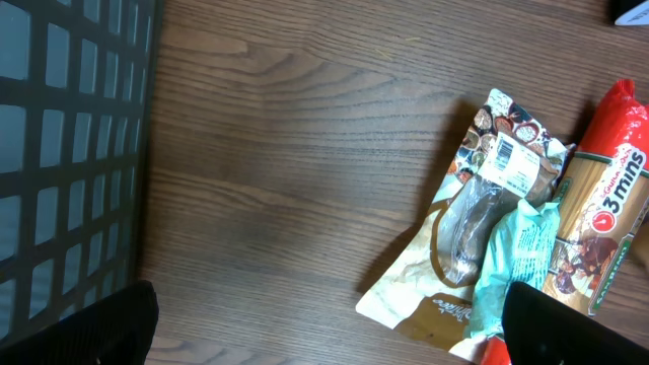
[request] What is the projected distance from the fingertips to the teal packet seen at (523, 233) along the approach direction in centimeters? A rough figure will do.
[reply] Approximately 15 cm.
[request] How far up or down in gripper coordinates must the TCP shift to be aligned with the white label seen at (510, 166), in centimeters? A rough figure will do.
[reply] 3 cm down.
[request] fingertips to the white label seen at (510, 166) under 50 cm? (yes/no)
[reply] Yes.
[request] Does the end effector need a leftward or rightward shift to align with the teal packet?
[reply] Right.
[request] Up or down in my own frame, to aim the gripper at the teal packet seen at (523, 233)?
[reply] Down.
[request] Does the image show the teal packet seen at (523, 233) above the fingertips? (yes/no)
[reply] Yes.
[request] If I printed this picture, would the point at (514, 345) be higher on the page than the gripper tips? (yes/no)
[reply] No.
